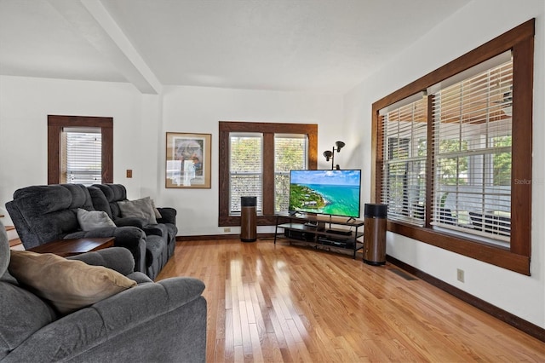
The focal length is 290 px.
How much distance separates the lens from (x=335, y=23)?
3.04 metres

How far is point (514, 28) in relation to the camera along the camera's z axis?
2.29 metres

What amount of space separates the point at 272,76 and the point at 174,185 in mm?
2539

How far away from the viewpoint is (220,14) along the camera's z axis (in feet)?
9.46

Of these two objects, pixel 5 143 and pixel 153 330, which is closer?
pixel 153 330

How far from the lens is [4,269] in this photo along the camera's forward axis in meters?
0.94

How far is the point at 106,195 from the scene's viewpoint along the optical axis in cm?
371

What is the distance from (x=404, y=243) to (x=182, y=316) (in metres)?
3.19

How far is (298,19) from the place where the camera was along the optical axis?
117 inches

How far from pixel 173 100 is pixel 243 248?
2900 mm

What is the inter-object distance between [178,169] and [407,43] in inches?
158

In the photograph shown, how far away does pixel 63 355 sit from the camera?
940 millimetres

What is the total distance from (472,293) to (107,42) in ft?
14.4

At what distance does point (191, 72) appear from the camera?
4.49 meters

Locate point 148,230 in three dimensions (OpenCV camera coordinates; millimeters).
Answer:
(-1450, 573, 3379)

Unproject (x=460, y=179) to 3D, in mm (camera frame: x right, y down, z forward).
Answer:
(1894, -21, 2912)

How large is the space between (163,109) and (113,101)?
0.82m

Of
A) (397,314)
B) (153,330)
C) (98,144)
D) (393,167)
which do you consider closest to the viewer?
(153,330)

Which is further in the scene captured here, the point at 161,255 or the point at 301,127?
the point at 301,127

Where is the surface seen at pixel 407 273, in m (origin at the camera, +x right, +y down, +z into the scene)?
(1.63, 1.12, 3.49)

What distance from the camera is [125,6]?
108 inches

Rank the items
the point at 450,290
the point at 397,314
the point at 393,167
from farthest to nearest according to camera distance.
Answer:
the point at 393,167 → the point at 450,290 → the point at 397,314

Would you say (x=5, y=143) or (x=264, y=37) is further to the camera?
(x=5, y=143)
